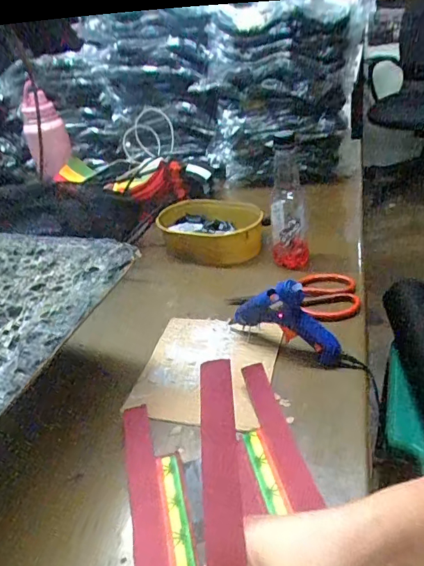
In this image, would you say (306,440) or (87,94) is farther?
(87,94)

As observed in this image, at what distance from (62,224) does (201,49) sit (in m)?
0.459

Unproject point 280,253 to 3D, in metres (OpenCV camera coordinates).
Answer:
(0.109, -0.047, 0.716)

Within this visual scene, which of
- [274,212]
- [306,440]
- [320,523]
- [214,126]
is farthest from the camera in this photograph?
[214,126]

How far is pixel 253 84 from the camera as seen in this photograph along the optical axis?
86.3 centimetres

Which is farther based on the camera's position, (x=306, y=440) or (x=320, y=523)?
(x=306, y=440)

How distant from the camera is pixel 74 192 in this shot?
2.442 feet

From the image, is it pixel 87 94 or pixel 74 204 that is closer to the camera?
pixel 74 204

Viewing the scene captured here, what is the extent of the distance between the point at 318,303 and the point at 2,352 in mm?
398

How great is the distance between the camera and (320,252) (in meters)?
0.968

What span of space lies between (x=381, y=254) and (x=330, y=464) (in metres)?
1.911

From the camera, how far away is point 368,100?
248.8 centimetres

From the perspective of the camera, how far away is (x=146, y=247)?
791 mm

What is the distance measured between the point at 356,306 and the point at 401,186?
1725 millimetres

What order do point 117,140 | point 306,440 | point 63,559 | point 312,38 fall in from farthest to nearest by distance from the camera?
1. point 117,140
2. point 312,38
3. point 306,440
4. point 63,559

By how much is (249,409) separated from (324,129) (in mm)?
625

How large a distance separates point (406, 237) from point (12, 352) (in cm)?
196.1

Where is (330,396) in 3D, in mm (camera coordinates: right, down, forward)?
(127, 122, 483)

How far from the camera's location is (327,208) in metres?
0.881

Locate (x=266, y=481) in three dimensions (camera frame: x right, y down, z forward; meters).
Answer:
(0.048, 0.176, 0.399)

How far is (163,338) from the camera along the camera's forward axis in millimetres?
590

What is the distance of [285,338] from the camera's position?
0.543 metres

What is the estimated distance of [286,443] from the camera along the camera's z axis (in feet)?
1.427
